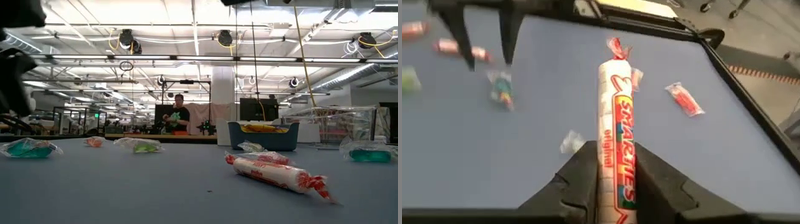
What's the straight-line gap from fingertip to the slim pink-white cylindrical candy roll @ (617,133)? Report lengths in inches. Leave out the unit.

0.9

